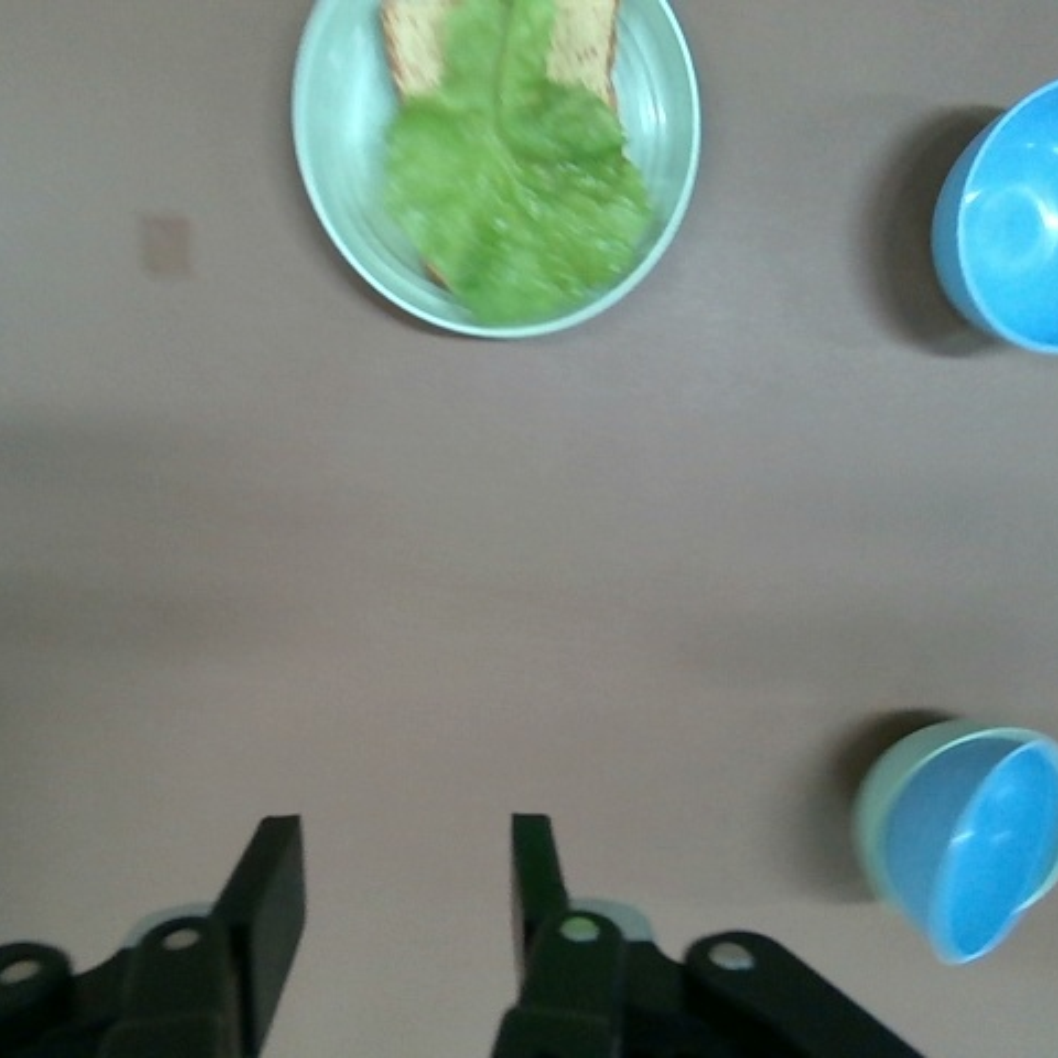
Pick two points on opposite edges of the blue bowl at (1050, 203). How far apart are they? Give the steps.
True span ~ 13.2 cm
Opposite edges: (1045, 87), (1045, 351)
Apparent span = 351 - 87 = 264 px
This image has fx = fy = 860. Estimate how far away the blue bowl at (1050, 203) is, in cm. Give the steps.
Distance from the camera = focal length * true span / apparent span = 860 * 13.2 / 264 = 43.0 cm
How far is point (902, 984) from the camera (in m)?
0.592
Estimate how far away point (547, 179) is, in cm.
41.3
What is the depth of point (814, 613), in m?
0.519
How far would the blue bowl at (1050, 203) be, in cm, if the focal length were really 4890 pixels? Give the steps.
Distance from the camera = focal length * true span / apparent span = 4890 * 13.2 / 264 = 244.5 cm
